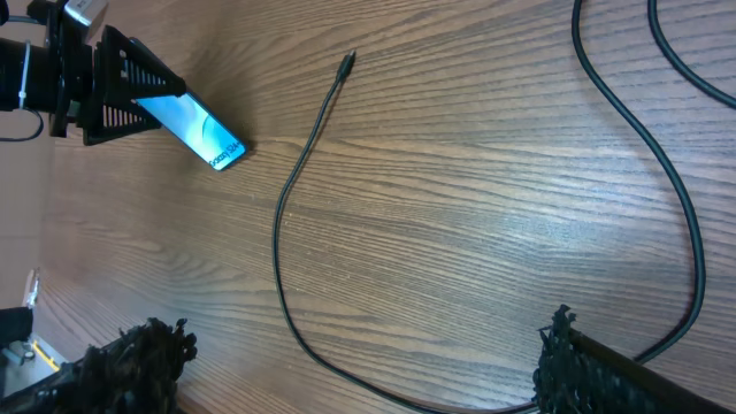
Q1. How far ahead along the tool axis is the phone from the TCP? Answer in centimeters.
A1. 34.9 centimetres

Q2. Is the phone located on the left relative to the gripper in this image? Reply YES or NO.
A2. YES

